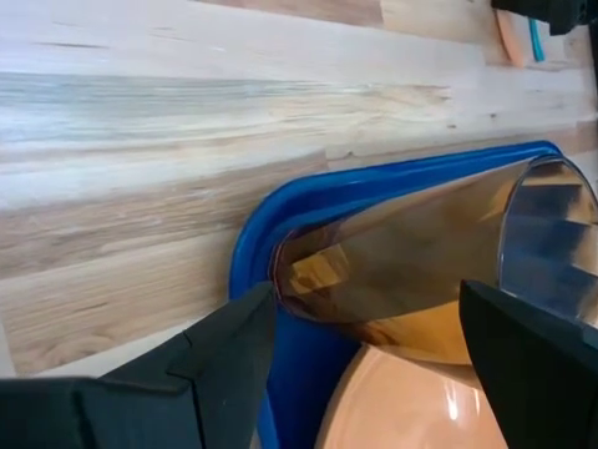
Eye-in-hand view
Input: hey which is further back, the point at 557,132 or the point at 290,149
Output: the point at 557,132
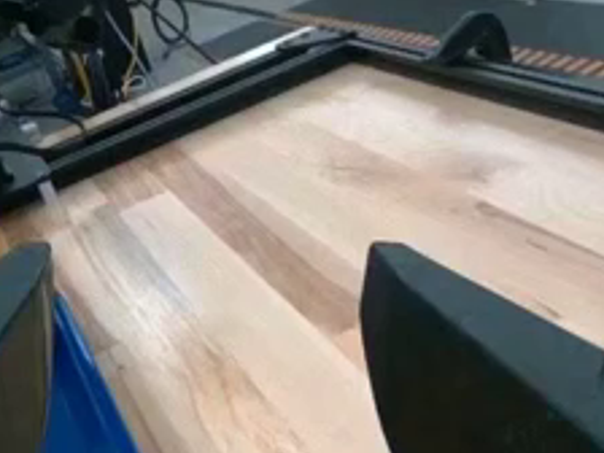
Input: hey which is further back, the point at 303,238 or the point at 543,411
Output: the point at 303,238
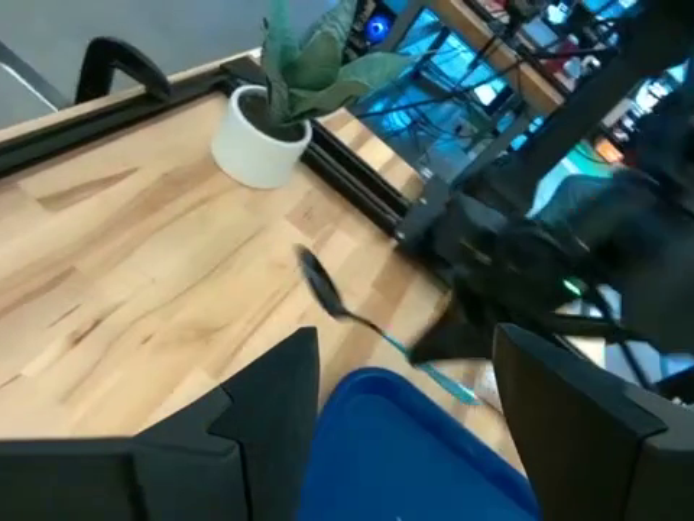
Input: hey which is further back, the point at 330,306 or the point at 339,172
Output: the point at 339,172
